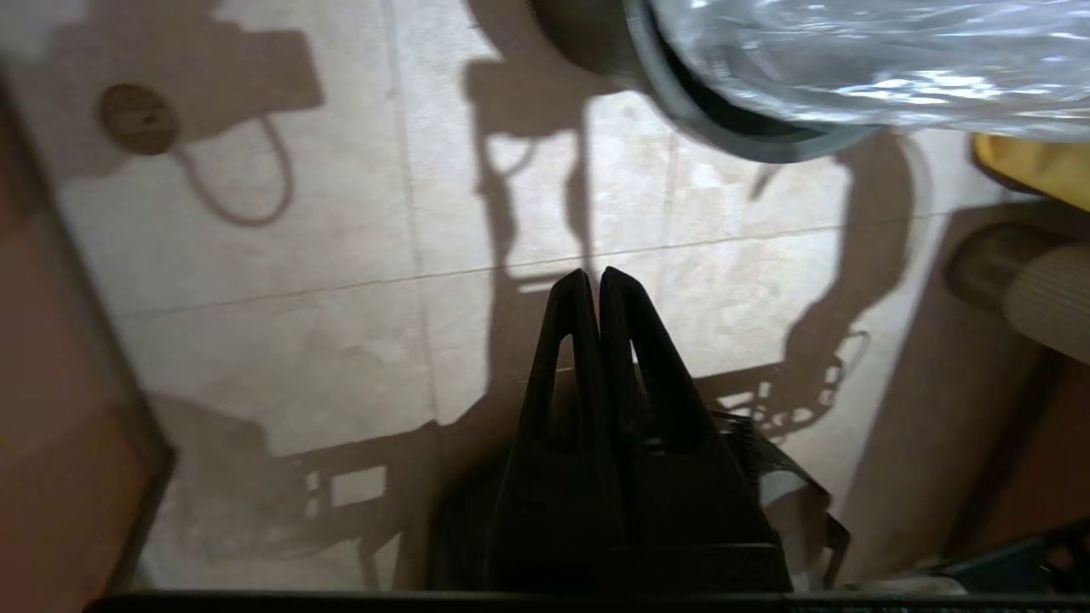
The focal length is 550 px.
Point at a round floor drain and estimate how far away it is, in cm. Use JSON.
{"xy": [134, 111], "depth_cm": 48.5}
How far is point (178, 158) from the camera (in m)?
0.511
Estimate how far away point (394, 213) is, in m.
0.589
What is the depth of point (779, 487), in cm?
57.3
